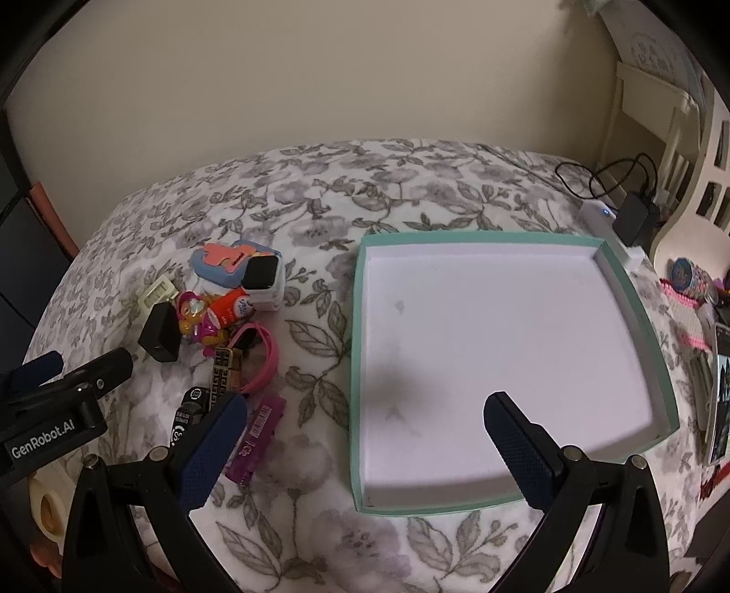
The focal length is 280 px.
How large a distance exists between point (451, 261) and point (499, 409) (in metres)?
0.201

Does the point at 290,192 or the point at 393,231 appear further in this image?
the point at 290,192

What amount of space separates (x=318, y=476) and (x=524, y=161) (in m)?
0.554

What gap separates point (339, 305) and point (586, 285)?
267 mm

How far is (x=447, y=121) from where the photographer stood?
432mm

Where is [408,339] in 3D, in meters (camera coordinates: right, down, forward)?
(0.037, 0.021, 0.226)

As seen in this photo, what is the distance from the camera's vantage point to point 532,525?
129 millimetres

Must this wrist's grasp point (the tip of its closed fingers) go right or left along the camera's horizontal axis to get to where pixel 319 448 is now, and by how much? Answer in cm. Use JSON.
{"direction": "left", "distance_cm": 3.4}

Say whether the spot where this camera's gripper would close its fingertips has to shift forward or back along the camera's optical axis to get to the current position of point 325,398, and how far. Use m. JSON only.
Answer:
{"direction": "forward", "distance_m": 0.080}

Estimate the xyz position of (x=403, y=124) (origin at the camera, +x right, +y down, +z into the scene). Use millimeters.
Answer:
(76, -368, 451)

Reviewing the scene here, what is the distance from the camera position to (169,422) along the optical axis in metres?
0.204

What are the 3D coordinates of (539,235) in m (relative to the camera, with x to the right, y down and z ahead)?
(0.183, -0.082, 0.244)

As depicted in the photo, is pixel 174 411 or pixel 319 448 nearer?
pixel 319 448

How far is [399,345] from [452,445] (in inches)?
3.53

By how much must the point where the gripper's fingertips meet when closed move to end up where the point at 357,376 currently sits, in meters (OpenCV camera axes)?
(-0.006, 0.007, 0.063)

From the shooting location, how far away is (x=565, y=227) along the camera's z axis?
0.945 ft

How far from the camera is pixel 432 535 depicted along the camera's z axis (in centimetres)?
14.1

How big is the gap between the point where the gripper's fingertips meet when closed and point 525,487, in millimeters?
83

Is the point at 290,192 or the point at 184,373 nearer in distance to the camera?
the point at 184,373

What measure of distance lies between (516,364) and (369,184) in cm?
30.0

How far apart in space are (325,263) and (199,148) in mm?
555

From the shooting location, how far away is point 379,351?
22.4cm

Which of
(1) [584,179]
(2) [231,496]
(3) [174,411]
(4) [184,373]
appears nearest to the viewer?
(2) [231,496]

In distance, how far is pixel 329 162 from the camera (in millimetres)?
429

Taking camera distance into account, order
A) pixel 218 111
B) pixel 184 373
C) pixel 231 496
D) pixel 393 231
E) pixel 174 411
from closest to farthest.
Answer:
pixel 231 496 → pixel 174 411 → pixel 184 373 → pixel 393 231 → pixel 218 111

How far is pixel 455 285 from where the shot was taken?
0.826 feet

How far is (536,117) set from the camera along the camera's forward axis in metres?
0.379
